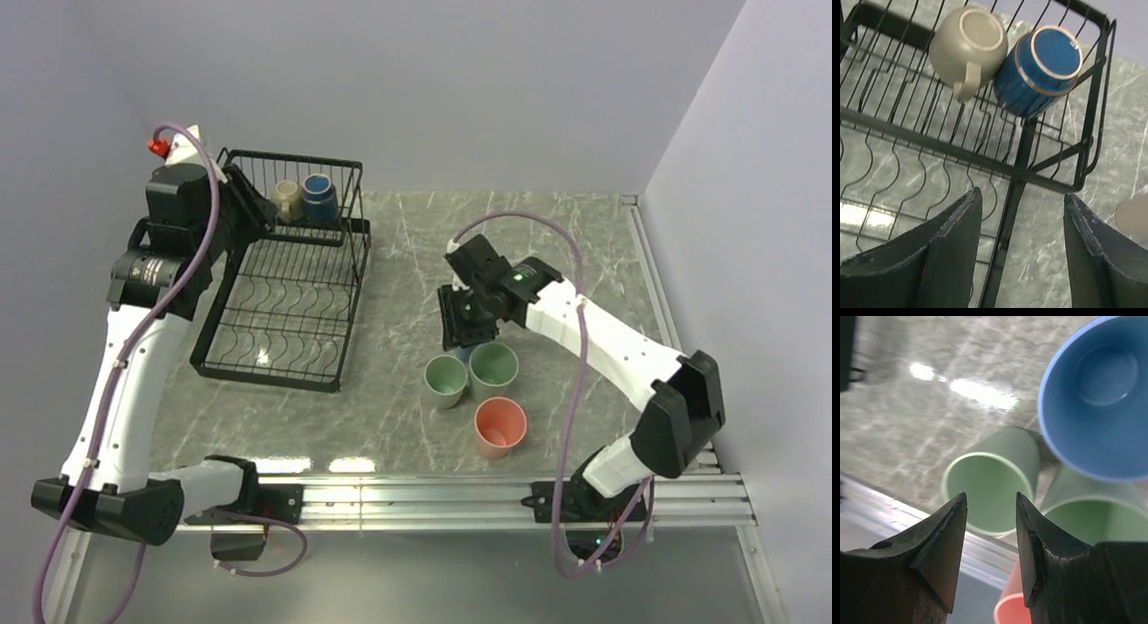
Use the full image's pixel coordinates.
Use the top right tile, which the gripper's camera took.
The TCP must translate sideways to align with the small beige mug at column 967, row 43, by 5.3 cm to the left.
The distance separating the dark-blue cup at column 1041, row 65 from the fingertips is 16.1 cm.
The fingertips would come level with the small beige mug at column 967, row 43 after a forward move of 17.1 cm.
